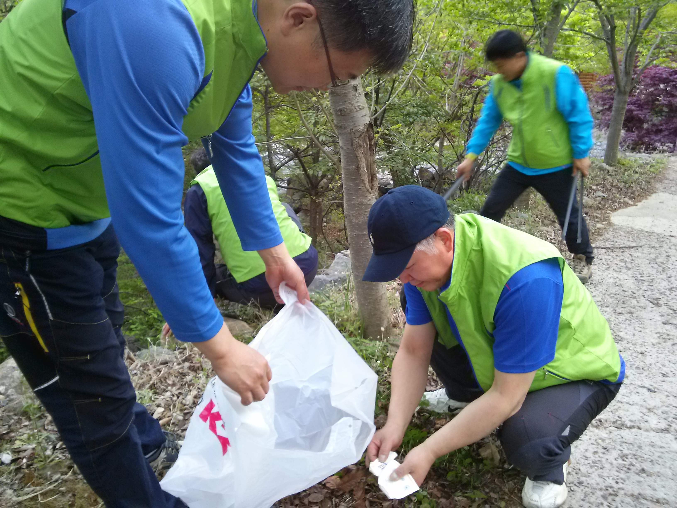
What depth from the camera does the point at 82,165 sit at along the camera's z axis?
1260 millimetres

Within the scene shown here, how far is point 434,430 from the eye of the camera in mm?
2291

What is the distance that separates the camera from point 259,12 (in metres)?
1.15

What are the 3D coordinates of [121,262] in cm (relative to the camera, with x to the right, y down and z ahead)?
(-270, 10, 608)

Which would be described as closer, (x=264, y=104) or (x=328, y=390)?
(x=328, y=390)

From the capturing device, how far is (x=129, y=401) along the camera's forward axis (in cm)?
149

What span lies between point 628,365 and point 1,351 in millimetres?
5396

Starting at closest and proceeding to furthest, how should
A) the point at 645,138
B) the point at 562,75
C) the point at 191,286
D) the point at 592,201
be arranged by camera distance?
1. the point at 191,286
2. the point at 562,75
3. the point at 592,201
4. the point at 645,138

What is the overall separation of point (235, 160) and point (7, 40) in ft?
2.32

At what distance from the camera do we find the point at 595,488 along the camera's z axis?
6.72ft

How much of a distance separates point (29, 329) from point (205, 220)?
202cm

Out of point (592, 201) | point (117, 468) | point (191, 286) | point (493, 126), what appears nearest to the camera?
point (191, 286)

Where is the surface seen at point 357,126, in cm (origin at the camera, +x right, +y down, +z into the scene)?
(10, -67, 255)

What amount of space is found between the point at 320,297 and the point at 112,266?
2.19 meters

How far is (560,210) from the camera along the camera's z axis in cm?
397

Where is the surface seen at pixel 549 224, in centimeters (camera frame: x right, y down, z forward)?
(253, -35, 585)

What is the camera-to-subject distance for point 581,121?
3582 mm

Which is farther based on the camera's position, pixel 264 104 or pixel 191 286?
pixel 264 104

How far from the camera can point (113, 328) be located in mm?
1788

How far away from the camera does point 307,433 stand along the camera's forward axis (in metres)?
1.69

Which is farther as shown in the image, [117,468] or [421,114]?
[421,114]

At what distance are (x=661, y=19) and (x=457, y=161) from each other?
5.37 metres

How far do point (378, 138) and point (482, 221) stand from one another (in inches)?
228
